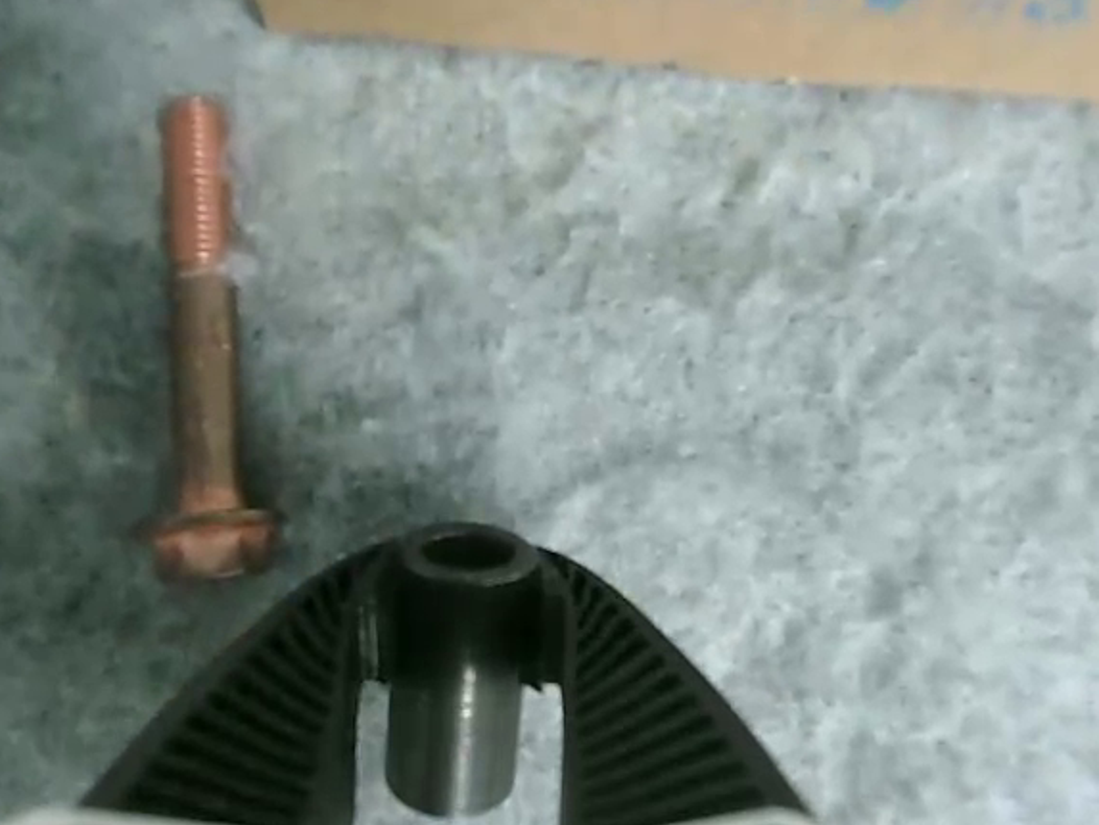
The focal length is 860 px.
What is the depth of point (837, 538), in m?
0.133
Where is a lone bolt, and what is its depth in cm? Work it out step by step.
Position in the image: (208, 330)
Endpoints: (213, 578), (224, 114)
Span in pixels = √((224 − 213)² + (578 − 114)²) = 464 px
Real span ≈ 7.2 cm
Depth = focal length × real span ÷ span in pixels = 860 × 7.2 ÷ 464 = 13.3 cm
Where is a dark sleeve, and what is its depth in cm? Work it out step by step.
Position in the image: (457, 705)
Endpoints: (460, 524), (460, 814)
Span in pixels = 814 − 524 = 290 px
Real span ≈ 3.6 cm
Depth = focal length × real span ÷ span in pixels = 860 × 3.6 ÷ 290 = 10.7 cm
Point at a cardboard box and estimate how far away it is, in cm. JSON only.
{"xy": [678, 4], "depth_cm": 12.2}
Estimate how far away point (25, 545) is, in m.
0.132
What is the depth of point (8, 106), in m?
0.140
